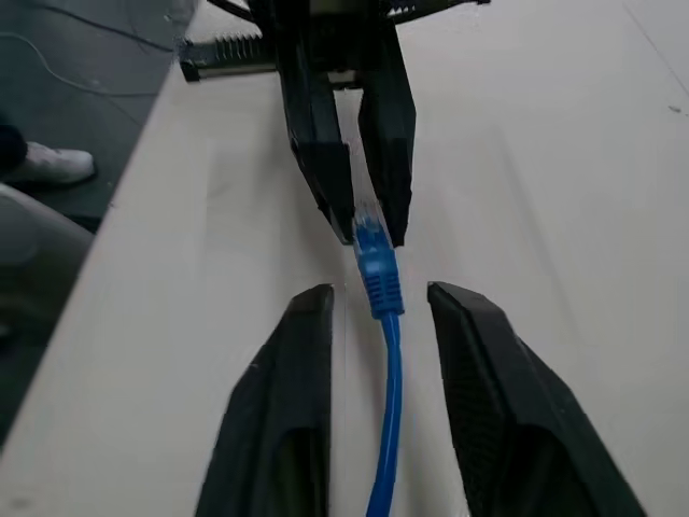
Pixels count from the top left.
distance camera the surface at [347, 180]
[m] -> 0.138 m or so.
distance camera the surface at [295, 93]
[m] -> 0.139 m or so.
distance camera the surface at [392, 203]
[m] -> 0.147 m or so.
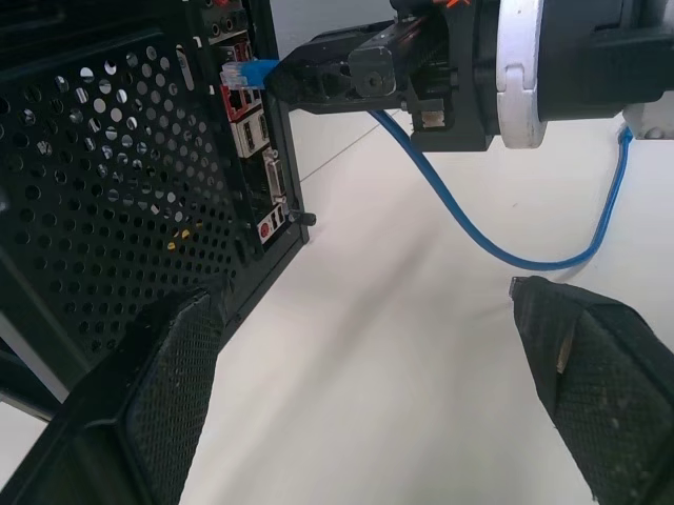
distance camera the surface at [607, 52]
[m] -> 0.106 m or so.
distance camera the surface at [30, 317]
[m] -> 0.142 m or so.
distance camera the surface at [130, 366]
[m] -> 0.064 m or so.
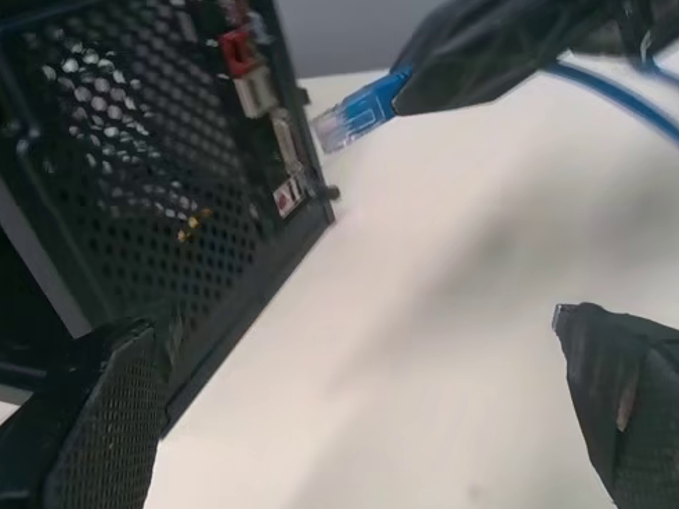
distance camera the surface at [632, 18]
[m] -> 0.154 m or so.
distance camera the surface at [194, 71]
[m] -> 0.244 m or so.
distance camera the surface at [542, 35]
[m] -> 0.146 m or so.
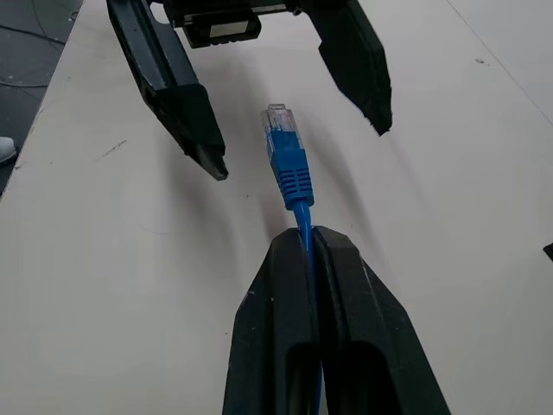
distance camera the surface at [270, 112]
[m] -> 0.132 m or so.
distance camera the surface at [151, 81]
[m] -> 0.109 m or so.
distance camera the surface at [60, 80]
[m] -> 0.206 m or so.
